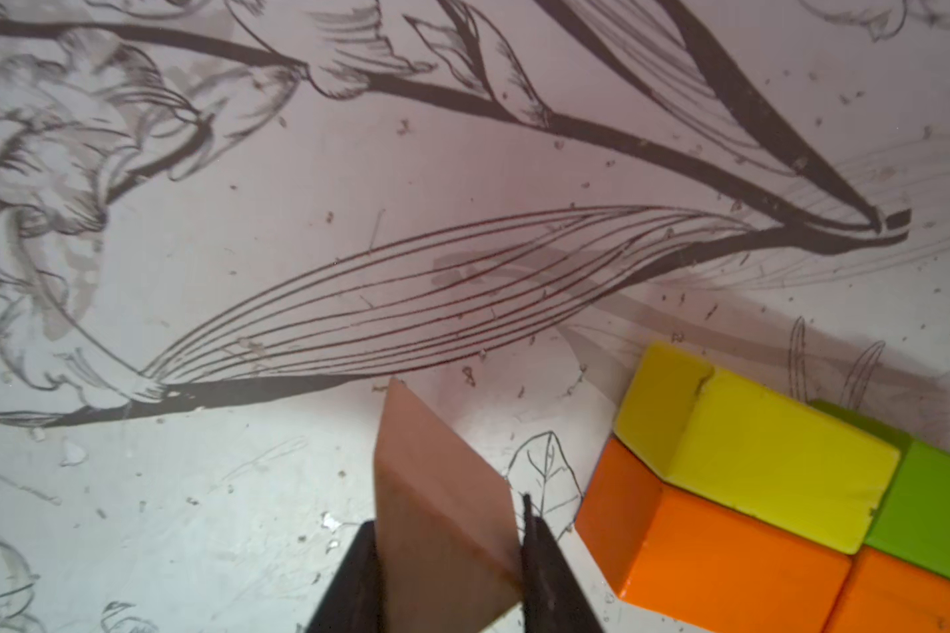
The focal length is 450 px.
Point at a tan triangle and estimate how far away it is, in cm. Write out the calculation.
Location: (446, 513)
Edges: (376, 540), (516, 531)
Apparent span = √((516 − 376)² + (540 − 531)²) = 140 px
True span ≈ 2.9 cm
Distance from the camera = focal length × true span ÷ apparent span = 450 × 2.9 ÷ 140 = 9.3 cm
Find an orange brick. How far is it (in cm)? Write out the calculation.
Location: (690, 560)
Edges: (673, 618), (728, 509)
Apparent span = √((728 − 673)² + (618 − 509)²) = 122 px
True span ≈ 3.0 cm
Distance from the camera = focal length × true span ÷ apparent span = 450 × 3.0 ÷ 122 = 11.1 cm
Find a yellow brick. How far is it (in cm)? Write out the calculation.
Location: (721, 436)
Edges: (728, 506), (777, 393)
Apparent span = √((777 − 728)² + (506 − 393)²) = 123 px
True span ≈ 2.9 cm
Distance from the camera = focal length × true span ÷ apparent span = 450 × 2.9 ÷ 123 = 10.6 cm
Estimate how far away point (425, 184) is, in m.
0.13
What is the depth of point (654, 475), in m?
0.12
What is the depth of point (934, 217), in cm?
14.4
